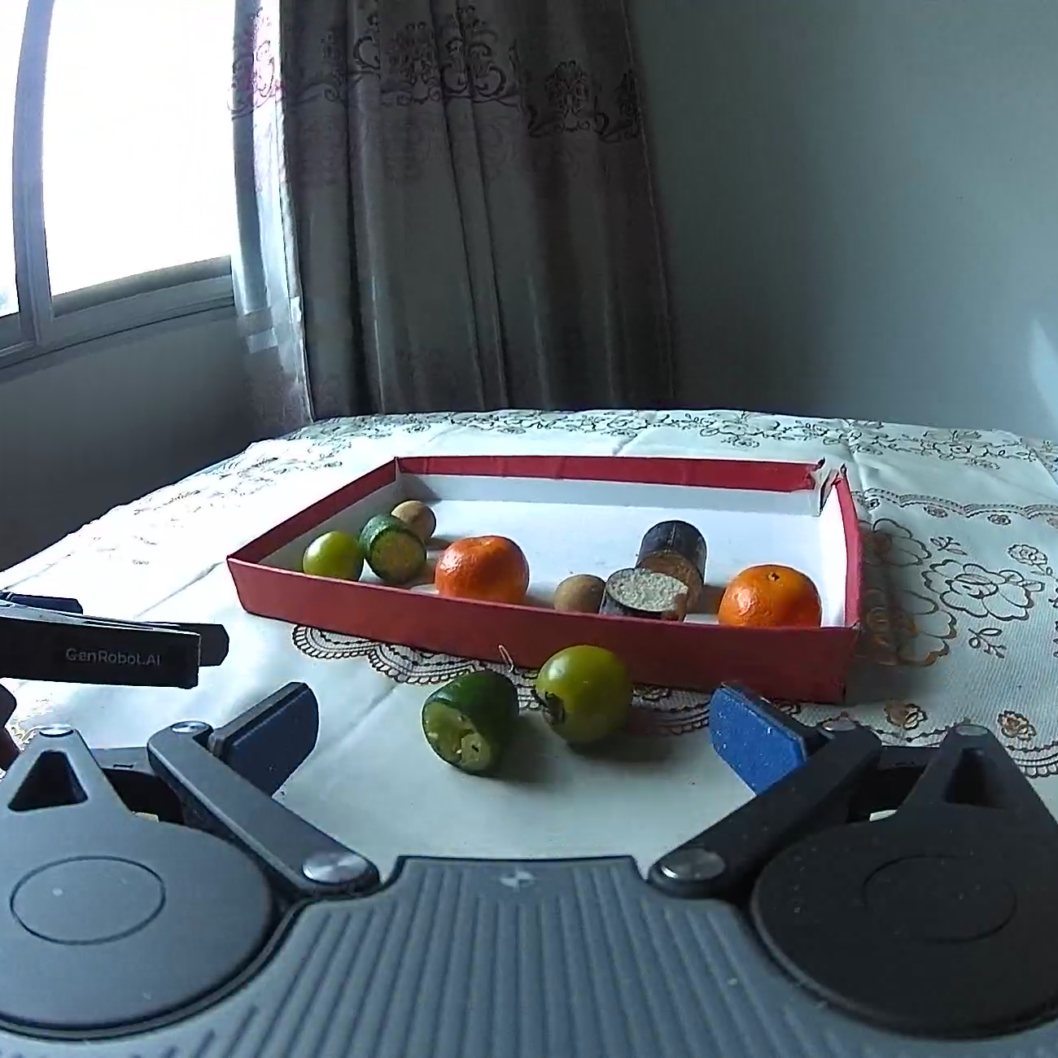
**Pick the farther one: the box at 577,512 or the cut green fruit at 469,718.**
the box

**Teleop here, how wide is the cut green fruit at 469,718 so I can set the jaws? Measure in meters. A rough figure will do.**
about 0.03 m

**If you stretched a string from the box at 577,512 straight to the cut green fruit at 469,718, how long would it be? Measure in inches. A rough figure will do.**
about 9 in

